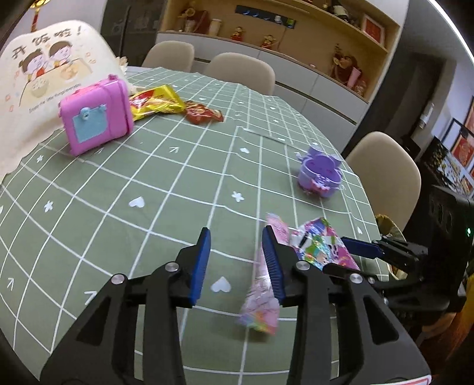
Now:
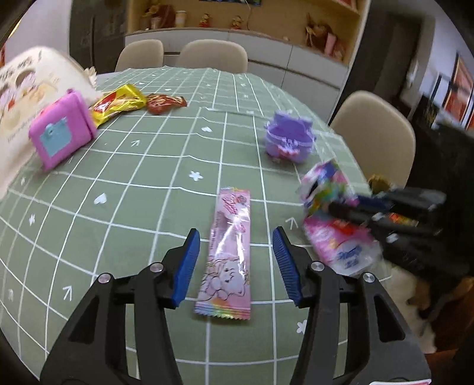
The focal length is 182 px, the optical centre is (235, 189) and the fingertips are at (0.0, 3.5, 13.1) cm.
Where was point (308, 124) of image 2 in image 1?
[338, 162]
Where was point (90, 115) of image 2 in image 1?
[129, 108]
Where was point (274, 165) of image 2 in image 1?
[304, 196]
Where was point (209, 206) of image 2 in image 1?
[250, 229]
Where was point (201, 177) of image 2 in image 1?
[243, 199]
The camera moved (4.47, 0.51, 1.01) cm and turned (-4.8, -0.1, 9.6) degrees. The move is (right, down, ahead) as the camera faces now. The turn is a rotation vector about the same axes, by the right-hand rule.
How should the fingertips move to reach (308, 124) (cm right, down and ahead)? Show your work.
Match in image 1: (338, 162)
Lens distortion: too large to triangulate
Depth by eye ≈ 22.7 cm
Right of the camera ≈ 10.1 cm
Down from the camera ≈ -9.0 cm
Offset = (right, down, depth) − fingertips = (10.1, -9.0, 22.7) − (0.0, 3.5, 13.1) = (10.1, -12.5, 9.6) cm
If I closed now, would that point be between the fingertips? no
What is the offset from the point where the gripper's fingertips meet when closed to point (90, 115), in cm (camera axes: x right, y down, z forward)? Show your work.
Match in image 1: (129, 108)
Lens distortion: too large to triangulate
Depth by eye ≈ 17.1 cm
Right of the camera ≈ -19.6 cm
Down from the camera ≈ -10.0 cm
Offset = (right, down, depth) − fingertips = (-19.6, -10.0, 17.1) − (0.0, 3.5, 13.1) = (-19.6, -13.5, 4.0) cm
If I closed now, would that point be between the fingertips? no
